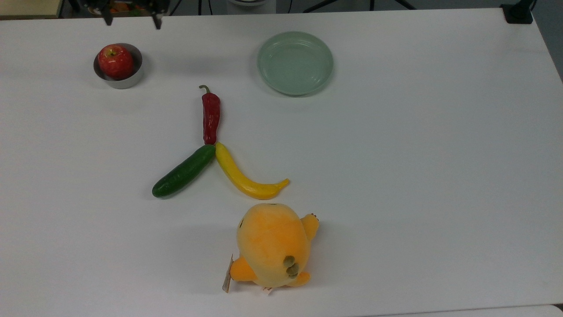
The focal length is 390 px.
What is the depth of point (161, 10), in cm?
68.0
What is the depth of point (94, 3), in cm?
68.6
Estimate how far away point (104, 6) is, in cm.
69.8
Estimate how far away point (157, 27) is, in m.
0.720
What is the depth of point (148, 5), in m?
0.673
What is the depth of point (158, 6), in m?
0.674
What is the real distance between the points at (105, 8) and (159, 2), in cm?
11.5
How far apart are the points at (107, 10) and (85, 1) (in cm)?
4.1
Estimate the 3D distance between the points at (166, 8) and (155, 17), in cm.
3.4
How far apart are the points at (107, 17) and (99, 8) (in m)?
0.026
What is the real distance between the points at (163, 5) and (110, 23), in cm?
12.8
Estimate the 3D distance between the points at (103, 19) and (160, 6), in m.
0.127
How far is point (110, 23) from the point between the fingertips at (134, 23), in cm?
4.3
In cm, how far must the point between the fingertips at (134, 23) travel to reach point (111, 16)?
4.4
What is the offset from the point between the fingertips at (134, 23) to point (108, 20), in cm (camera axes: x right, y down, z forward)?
-4.2, -0.1, -1.3
